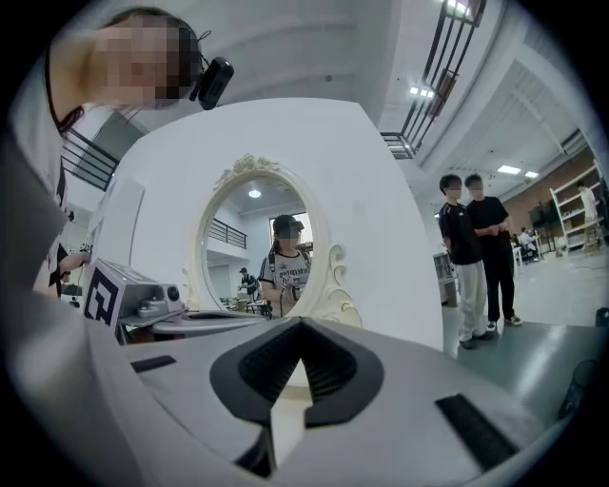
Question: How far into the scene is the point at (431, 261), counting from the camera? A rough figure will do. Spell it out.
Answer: thirty-nine centimetres

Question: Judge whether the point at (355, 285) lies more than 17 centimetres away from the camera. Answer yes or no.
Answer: yes

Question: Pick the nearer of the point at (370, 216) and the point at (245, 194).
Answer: the point at (370, 216)

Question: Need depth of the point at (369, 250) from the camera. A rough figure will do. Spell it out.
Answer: forty-two centimetres

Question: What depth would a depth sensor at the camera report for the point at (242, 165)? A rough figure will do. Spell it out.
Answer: forty-nine centimetres

